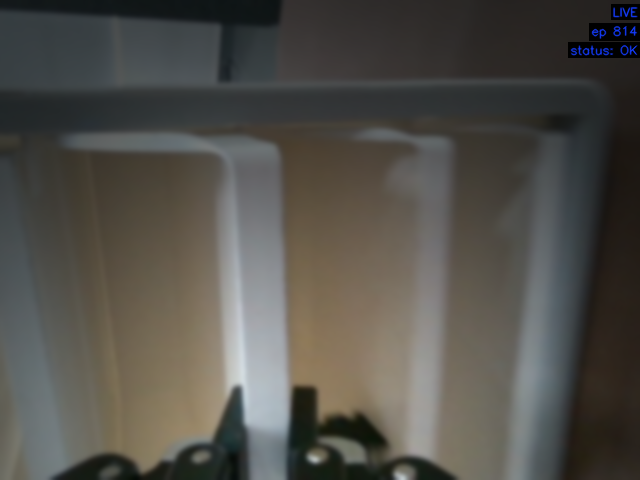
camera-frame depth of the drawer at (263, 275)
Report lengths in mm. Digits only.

127

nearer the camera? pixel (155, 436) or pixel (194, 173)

pixel (194, 173)

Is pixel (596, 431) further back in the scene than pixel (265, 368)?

yes

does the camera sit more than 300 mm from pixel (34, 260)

no

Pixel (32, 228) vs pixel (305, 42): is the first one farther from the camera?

no

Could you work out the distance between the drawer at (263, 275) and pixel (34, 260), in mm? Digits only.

75

